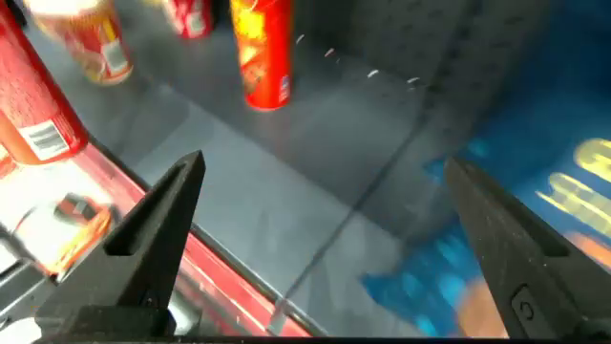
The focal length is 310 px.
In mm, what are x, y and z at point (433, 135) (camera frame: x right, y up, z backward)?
(174, 48, -417)

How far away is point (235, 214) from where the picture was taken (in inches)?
13.43

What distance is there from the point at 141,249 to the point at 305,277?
24.9 centimetres

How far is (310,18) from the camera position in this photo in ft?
1.47

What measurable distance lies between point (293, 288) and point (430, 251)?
0.13 meters

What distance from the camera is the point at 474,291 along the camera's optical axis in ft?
0.71

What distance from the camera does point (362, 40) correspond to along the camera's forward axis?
417mm

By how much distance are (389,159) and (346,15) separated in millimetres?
196

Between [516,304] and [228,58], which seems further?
[228,58]

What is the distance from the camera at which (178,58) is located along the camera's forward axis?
48.4 centimetres

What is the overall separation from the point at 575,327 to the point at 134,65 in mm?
549

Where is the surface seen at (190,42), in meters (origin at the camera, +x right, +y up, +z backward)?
(-0.184, 0.209, -0.506)

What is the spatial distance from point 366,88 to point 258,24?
0.614 ft

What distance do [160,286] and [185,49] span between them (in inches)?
19.47

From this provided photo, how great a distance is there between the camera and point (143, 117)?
41.7 cm

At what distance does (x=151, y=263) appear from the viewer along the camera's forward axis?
0.257 feet

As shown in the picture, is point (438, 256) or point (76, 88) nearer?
point (438, 256)

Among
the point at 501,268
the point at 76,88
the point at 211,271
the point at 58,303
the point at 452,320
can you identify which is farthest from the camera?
the point at 76,88

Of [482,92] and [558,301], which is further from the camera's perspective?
[482,92]

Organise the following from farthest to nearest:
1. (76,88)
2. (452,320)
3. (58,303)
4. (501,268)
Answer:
(76,88)
(452,320)
(501,268)
(58,303)

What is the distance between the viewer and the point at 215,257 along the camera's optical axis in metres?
0.32

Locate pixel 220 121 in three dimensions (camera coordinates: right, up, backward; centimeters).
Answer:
(-11.2, 6.6, -41.8)

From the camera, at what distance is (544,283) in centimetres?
7.1
